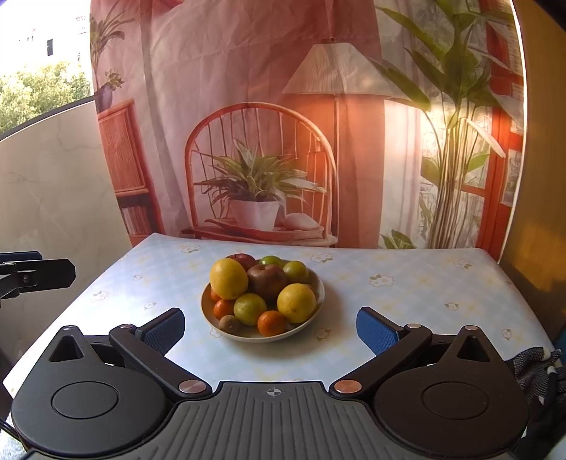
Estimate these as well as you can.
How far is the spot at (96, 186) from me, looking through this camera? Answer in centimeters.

91.5cm from the camera.

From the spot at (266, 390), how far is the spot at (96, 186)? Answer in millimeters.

Estimated: 1163mm.

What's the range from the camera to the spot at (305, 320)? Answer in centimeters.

Close to 36.4cm.

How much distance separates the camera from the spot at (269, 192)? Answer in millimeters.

That's 663mm.

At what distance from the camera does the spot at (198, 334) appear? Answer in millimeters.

That's 379mm.

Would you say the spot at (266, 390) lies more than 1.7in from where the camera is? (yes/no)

Yes.

